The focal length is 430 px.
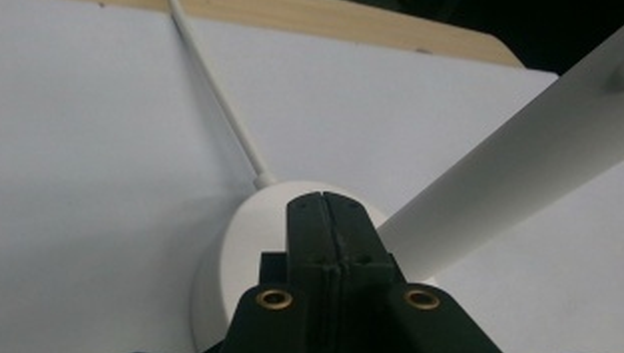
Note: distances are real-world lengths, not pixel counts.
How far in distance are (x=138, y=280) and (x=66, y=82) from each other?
0.317 ft

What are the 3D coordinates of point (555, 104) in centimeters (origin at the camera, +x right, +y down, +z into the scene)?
(5.1, -1.5, 9.5)

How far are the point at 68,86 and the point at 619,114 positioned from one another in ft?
0.631

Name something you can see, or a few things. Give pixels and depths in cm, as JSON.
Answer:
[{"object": "stem", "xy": [545, 146], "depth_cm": 9.7}]

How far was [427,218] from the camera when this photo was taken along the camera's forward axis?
0.119 meters

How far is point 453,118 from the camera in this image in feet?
1.195

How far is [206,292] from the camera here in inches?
5.48

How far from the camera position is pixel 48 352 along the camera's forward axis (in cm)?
12.0

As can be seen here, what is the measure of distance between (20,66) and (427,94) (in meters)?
0.290

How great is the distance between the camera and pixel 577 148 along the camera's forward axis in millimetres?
94

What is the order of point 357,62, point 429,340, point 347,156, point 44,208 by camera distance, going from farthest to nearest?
1. point 357,62
2. point 347,156
3. point 44,208
4. point 429,340

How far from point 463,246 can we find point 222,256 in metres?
0.074

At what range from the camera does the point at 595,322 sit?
0.293 metres

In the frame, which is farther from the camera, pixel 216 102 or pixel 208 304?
pixel 216 102

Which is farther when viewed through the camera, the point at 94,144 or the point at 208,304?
the point at 94,144

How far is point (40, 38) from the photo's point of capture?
0.625 ft

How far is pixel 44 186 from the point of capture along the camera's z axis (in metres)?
0.150

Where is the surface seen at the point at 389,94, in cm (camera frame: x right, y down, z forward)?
(5.7, -6.1, 33.2)
